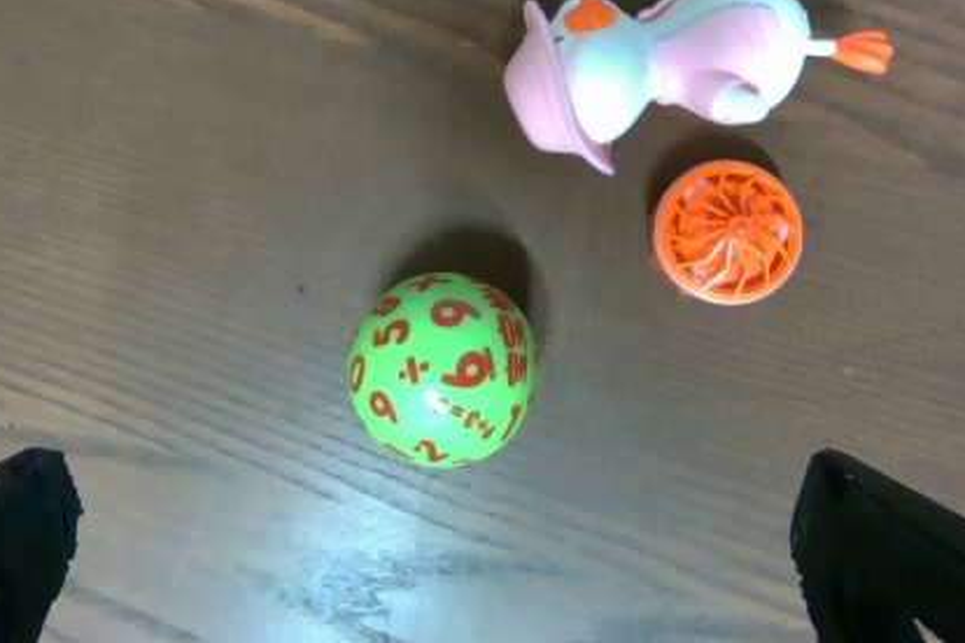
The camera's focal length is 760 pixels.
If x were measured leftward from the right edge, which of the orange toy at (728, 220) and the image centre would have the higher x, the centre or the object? The centre
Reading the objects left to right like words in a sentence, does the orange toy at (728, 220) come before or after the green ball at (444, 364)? After
